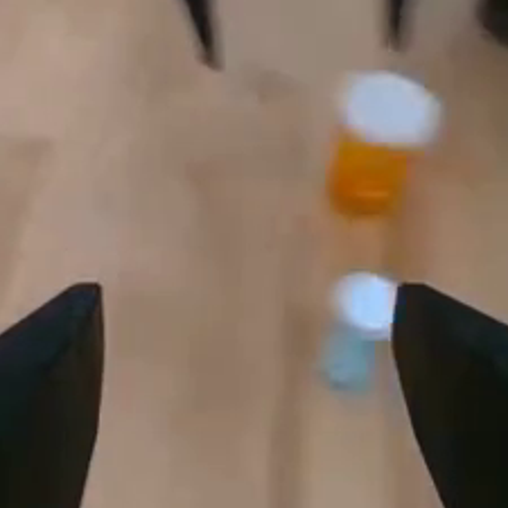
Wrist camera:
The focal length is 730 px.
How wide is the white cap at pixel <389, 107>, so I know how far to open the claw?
0.046 m
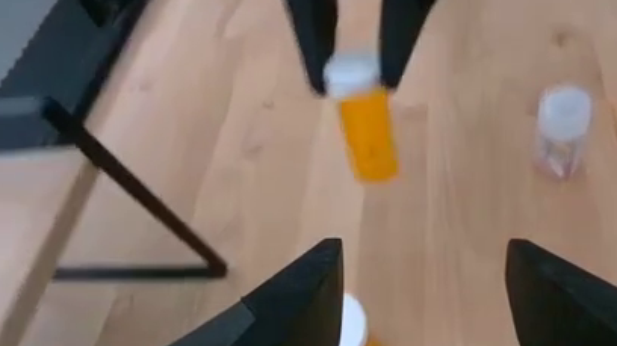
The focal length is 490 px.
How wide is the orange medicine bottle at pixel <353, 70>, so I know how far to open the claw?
0.021 m
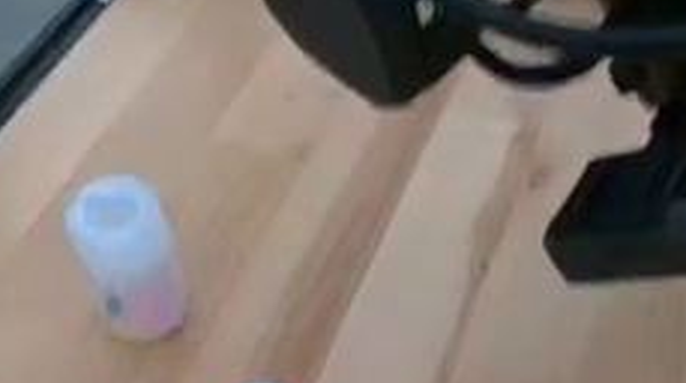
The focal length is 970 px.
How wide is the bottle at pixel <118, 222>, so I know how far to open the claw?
0.031 m
